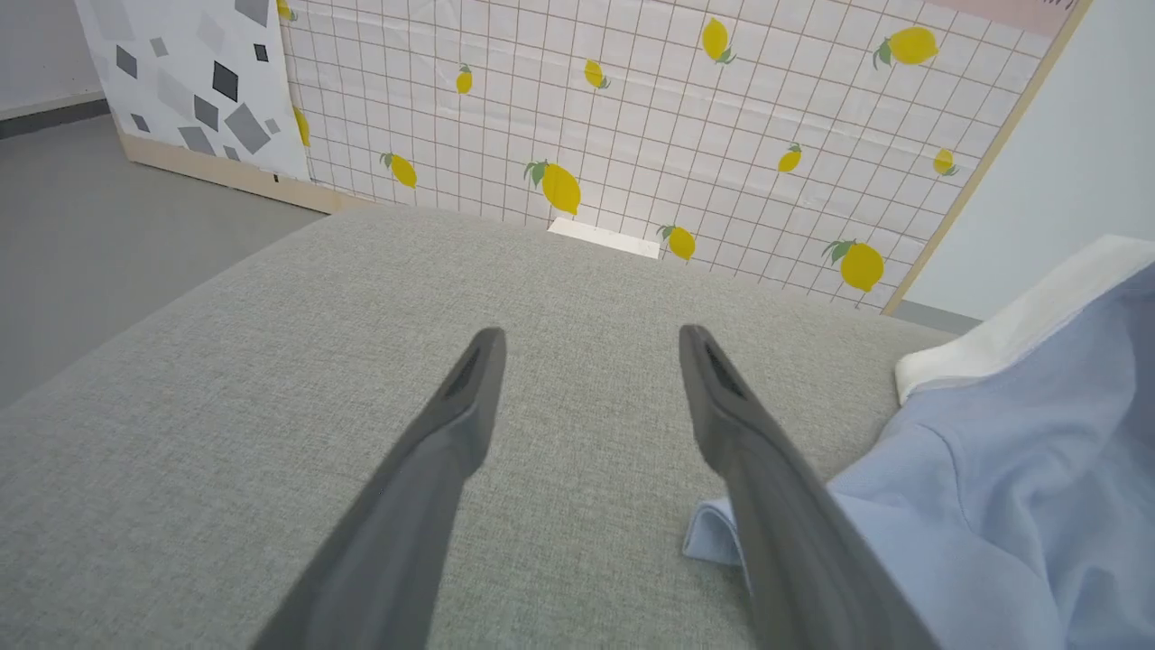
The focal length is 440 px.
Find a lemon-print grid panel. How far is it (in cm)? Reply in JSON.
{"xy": [677, 118], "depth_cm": 75.1}
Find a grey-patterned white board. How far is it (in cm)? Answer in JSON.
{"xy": [180, 81], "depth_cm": 91.6}
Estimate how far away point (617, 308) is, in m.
0.293
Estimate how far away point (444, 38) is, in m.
0.759
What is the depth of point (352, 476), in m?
0.174
